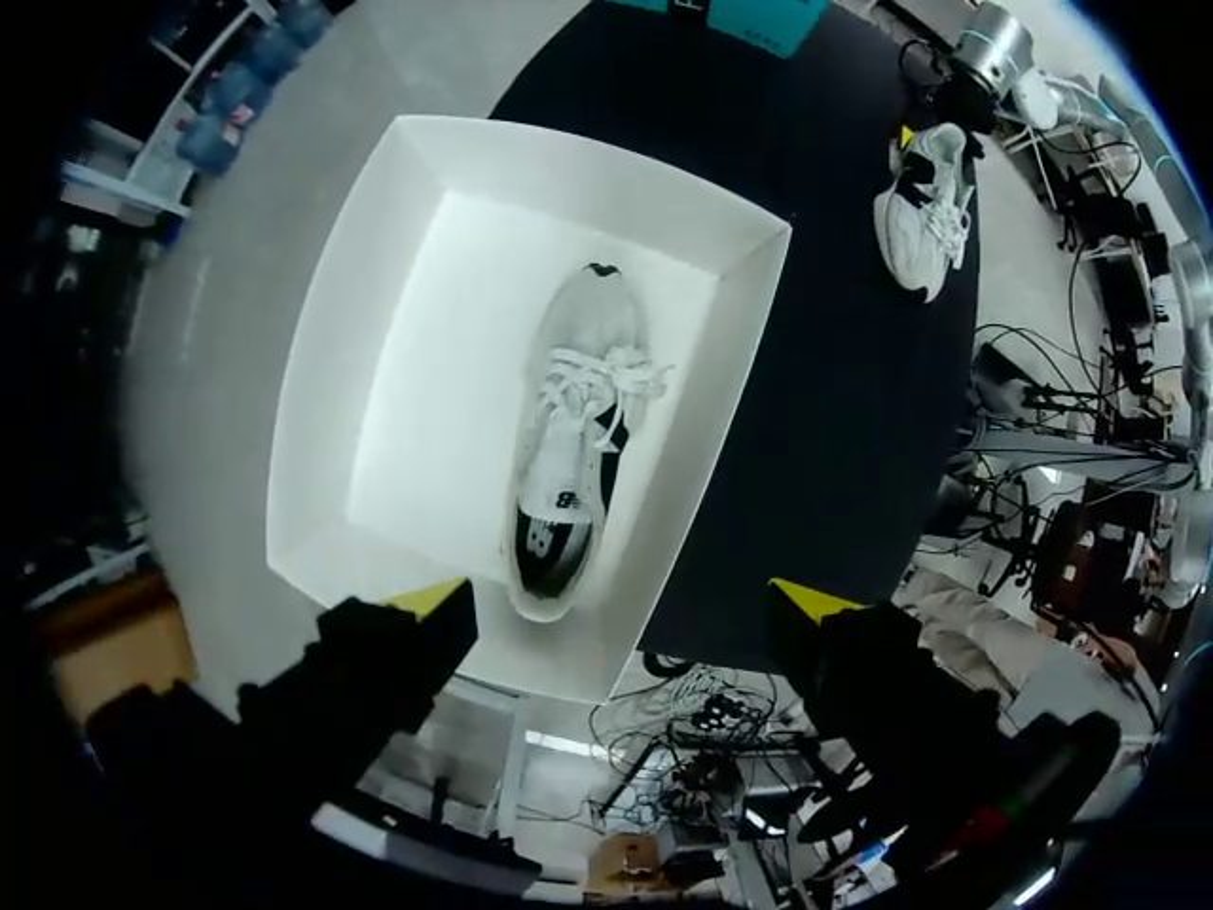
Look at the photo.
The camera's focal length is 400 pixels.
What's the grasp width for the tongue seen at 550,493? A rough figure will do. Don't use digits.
four centimetres
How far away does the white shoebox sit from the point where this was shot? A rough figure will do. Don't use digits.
thirty-three centimetres
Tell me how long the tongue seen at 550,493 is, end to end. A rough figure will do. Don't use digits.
seven centimetres
